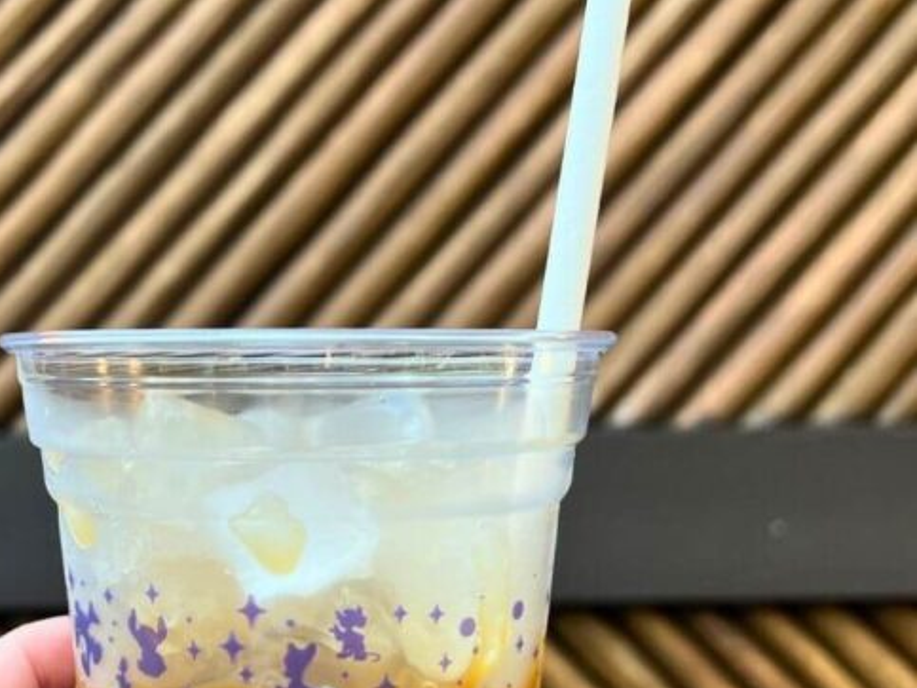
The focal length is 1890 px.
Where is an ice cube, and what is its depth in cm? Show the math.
Location: (293, 529)
Edges: (211, 527), (374, 531)
Span in the image = sqrt((374 - 211)^2 + (531 - 527)^2) = 163 px
Real span: about 2.5 cm
Distance = focal length * real span / span in the image = 1890 * 2.5 / 163 = 29.0 cm
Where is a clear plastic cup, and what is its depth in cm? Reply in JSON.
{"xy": [299, 630], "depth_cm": 28.8}
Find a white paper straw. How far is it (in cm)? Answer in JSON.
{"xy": [597, 69], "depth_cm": 29.8}
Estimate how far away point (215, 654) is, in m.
0.29
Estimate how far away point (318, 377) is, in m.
0.29
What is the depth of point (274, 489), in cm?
28.8
